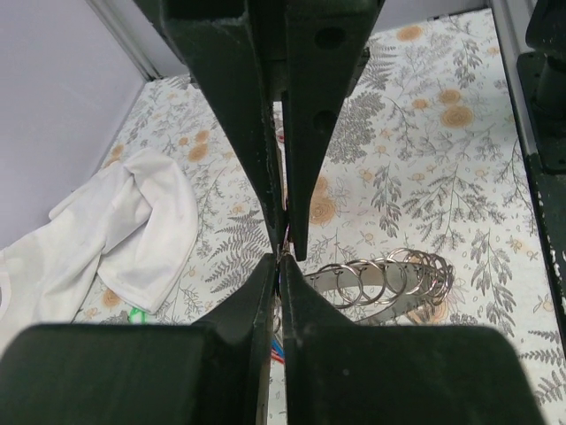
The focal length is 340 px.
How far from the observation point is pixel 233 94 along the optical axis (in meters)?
0.103

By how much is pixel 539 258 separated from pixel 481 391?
1.232ft

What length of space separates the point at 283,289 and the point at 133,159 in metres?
0.489

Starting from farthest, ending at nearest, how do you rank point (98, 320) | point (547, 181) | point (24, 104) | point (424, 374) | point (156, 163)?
point (24, 104) → point (156, 163) → point (98, 320) → point (547, 181) → point (424, 374)

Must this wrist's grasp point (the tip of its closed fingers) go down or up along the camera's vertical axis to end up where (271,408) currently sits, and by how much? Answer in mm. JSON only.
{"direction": "down", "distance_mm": 171}

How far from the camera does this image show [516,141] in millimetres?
403

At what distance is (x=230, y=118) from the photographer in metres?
0.112

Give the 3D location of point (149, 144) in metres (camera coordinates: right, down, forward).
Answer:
(-0.261, -0.140, 0.663)

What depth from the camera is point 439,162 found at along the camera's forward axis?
1.387ft

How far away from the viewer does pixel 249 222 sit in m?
0.474

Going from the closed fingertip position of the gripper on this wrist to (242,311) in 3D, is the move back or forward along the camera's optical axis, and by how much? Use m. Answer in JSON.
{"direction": "back", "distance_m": 0.062}

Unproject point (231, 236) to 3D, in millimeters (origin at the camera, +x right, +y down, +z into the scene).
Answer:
(-74, 27, 471)

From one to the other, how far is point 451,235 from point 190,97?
22.26 inches

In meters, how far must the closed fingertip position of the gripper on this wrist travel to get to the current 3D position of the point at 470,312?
0.261

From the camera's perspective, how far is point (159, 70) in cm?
84.6

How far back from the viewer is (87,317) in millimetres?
483

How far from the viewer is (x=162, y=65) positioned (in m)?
0.835

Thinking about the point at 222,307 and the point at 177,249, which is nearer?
the point at 222,307

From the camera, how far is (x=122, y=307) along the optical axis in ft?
1.541

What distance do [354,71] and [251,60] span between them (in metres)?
0.029

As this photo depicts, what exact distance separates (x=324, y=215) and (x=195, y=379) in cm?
41.0

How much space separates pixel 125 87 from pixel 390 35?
0.589m

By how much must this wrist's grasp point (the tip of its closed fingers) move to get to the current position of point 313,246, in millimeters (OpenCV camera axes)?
(38, 17, 271)

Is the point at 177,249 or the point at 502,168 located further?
the point at 177,249

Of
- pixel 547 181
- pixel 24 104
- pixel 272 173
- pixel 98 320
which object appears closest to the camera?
pixel 272 173

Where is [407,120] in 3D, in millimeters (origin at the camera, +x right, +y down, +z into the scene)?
(170, -134, 476)

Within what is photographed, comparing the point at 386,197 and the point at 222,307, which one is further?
the point at 386,197
